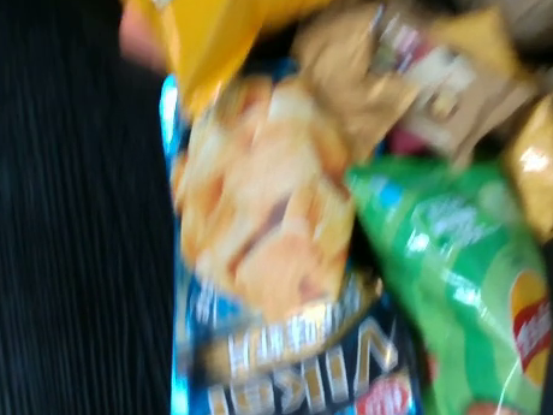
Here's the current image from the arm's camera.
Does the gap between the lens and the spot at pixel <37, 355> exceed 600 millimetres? no
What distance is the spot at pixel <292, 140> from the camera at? 397 millimetres
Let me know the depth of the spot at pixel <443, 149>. 408 millimetres
